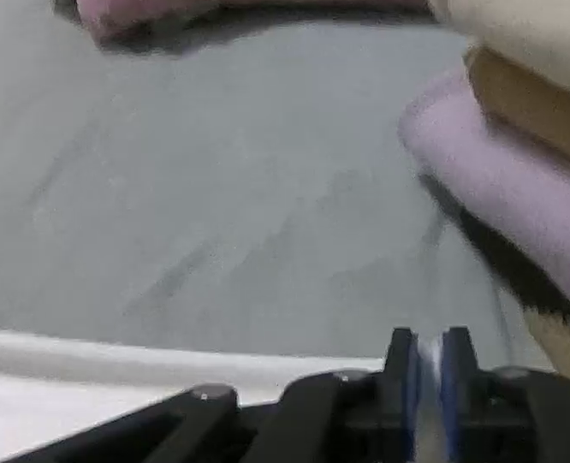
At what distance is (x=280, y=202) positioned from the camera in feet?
0.884

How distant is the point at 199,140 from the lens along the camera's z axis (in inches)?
12.37

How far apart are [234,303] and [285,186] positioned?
0.068m

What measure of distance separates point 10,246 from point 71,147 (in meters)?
0.076

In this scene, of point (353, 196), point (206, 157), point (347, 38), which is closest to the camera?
point (353, 196)

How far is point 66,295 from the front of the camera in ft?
0.807

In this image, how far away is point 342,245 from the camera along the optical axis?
0.244m

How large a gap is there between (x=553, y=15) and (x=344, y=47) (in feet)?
0.781

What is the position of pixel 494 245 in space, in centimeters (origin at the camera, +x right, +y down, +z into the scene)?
(7.8, 0.5, 22.9)

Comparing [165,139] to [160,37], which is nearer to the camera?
[165,139]

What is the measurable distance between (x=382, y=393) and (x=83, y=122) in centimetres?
29.4

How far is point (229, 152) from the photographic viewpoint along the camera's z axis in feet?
0.996

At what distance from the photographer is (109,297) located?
242mm

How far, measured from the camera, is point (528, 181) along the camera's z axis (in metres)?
0.181

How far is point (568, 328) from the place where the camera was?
18.6cm

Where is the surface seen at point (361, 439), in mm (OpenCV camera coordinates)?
(10, 31, 91)

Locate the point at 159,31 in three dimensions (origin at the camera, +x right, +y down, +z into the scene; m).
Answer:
(-0.092, -0.137, 0.428)

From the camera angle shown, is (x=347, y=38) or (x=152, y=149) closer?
(x=152, y=149)

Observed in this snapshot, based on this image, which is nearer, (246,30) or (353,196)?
(353,196)

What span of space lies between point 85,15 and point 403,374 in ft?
1.312

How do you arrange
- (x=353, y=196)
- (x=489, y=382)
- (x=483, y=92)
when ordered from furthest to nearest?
(x=353, y=196) > (x=483, y=92) > (x=489, y=382)

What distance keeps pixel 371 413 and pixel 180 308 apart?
0.485ft

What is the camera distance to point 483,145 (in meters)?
0.202
